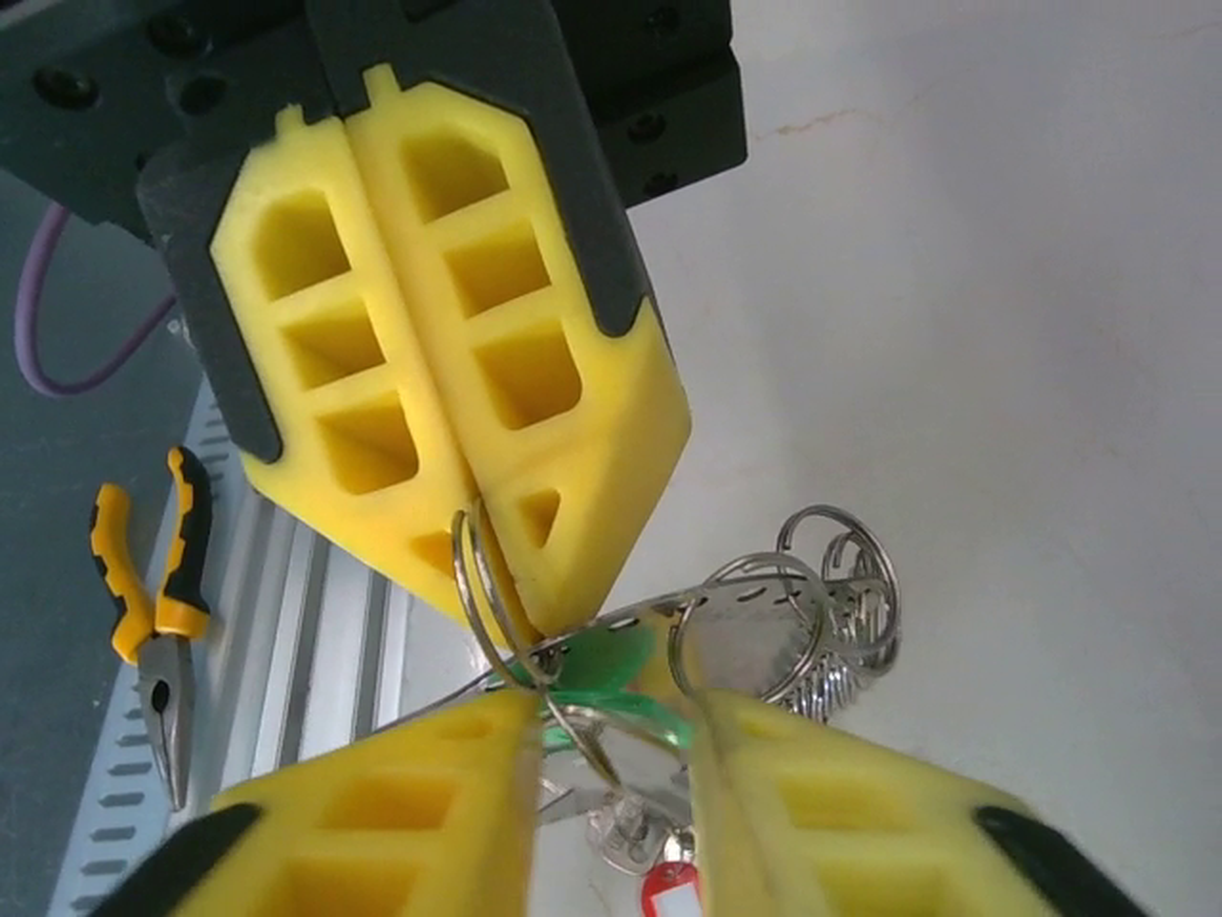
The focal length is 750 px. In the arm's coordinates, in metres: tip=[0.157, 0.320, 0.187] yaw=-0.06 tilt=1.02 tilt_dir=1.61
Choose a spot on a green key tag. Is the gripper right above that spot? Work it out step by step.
Green key tag: pixel (615, 702)
Spot straight below the gripper: (619, 728)
Gap right in the picture ≈ -0.001 m
Gap up in the picture ≈ 0.004 m
Picture right, in the arm's axes = (cos(yaw), sin(yaw)) = (cos(-0.06), sin(-0.06)) = (0.998, -0.060)
Picture up, in the arm's axes = (-sin(yaw), cos(yaw)) = (0.060, 0.998)
Move = gap right × picture right + gap up × picture up = -0.001 × (0.998, -0.060) + 0.004 × (0.060, 0.998) = (-0.001, 0.004) m
Target = tip + move = (0.157, 0.320) + (-0.001, 0.004) = (0.156, 0.324) m
Length of the move = √((-0.001)² + 0.004²) = 0.004 m
Lined up (within 0.02 m)? 0.004 < 0.02, so yes
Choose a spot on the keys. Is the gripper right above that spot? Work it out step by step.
Keys: pixel (631, 837)
Spot straight below the gripper: (619, 728)
Gap right in the picture ≈ -0.022 m
Gap up in the picture ≈ 0.002 m
Picture right, in the arm's axes = (cos(yaw), sin(yaw)) = (cos(-0.06), sin(-0.06)) = (0.998, -0.060)
Picture up, in the arm's axes = (-sin(yaw), cos(yaw)) = (0.060, 0.998)
Move = gap right × picture right + gap up × picture up = -0.022 × (0.998, -0.060) + 0.002 × (0.060, 0.998) = (-0.022, 0.003) m
Target = tip + move = (0.157, 0.320) + (-0.022, 0.003) = (0.135, 0.323) m
Length of the move = √((-0.022)² + 0.003²) = 0.022 m
Lined up (within 0.02 m)? 0.022 ≥ 0.02, so no
